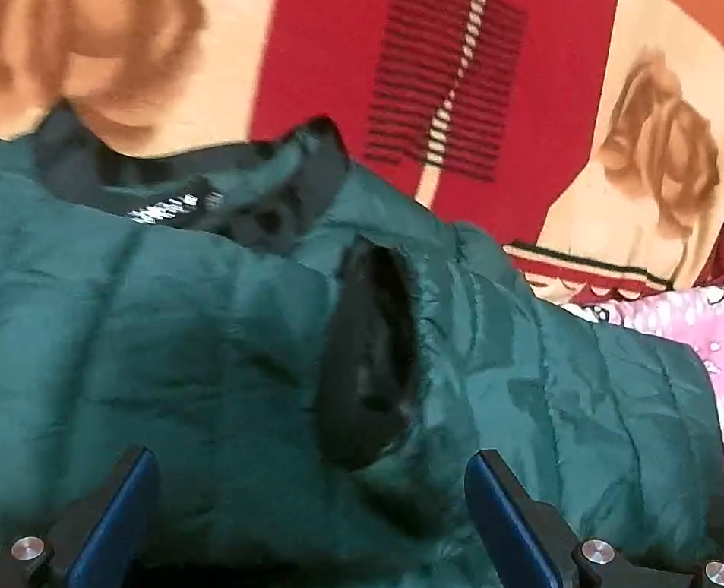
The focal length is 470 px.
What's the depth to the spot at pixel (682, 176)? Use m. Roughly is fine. The depth is 0.40 m.
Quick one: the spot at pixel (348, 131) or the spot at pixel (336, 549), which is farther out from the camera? I'd go with the spot at pixel (348, 131).
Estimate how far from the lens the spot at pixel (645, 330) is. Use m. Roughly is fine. Looks like 0.36 m.
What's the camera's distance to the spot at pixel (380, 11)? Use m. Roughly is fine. The spot at pixel (380, 11) sits about 0.26 m away.
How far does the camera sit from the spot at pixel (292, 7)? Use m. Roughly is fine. Estimated at 0.24 m.
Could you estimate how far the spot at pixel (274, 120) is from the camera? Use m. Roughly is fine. That's 0.26 m.
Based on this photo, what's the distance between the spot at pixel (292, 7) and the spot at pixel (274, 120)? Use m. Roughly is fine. It's about 0.07 m.
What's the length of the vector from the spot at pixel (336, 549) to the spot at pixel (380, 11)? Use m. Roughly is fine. Close to 0.29 m.
